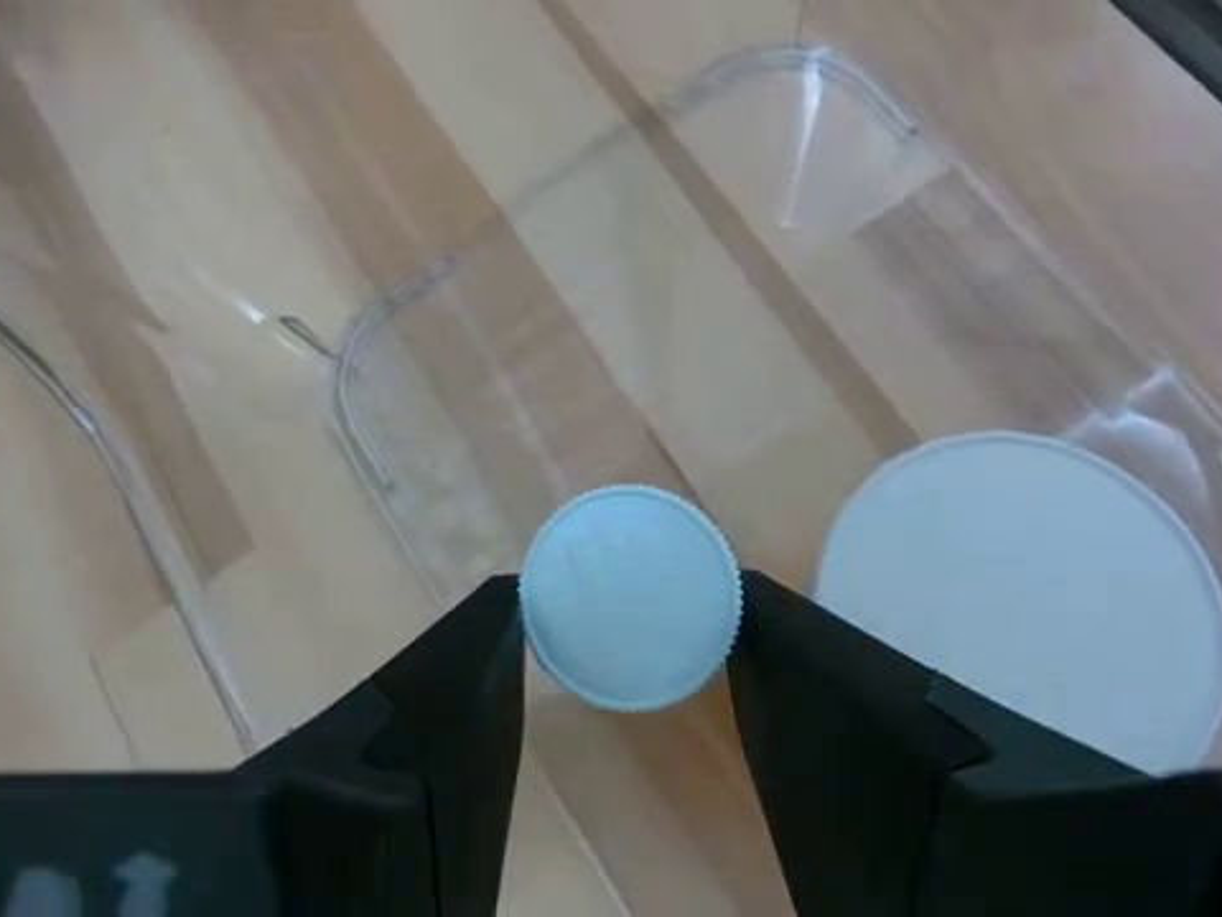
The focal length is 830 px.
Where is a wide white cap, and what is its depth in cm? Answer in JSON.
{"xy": [1022, 607], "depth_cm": 13.5}
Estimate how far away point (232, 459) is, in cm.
18.7
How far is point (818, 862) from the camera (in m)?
0.077
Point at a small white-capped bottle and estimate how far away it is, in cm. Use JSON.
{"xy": [630, 594], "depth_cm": 9.2}
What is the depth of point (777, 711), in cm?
8.6
